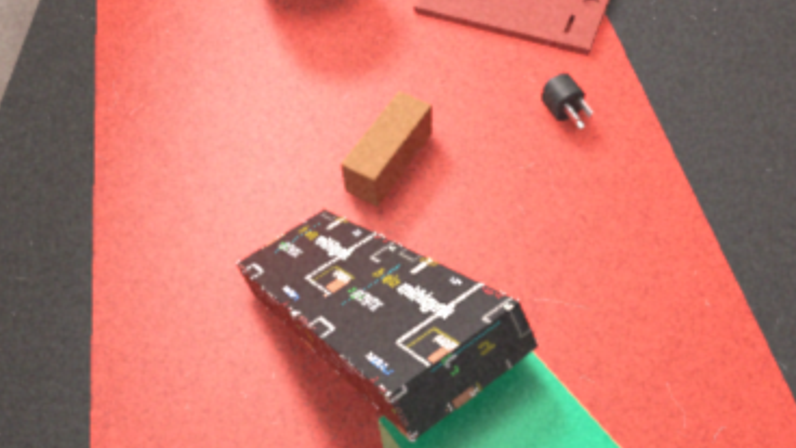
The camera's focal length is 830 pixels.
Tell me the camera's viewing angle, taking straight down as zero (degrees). 33°
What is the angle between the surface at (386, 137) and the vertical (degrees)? 90°
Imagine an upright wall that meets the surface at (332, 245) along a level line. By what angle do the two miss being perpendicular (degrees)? 38°
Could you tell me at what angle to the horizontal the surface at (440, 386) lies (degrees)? 52°
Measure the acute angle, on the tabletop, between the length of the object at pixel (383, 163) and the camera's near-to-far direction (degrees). 36°
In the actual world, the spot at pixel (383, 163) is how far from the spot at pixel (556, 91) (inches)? 5.8 inches
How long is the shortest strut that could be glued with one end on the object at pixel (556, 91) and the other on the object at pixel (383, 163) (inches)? 3.5 inches
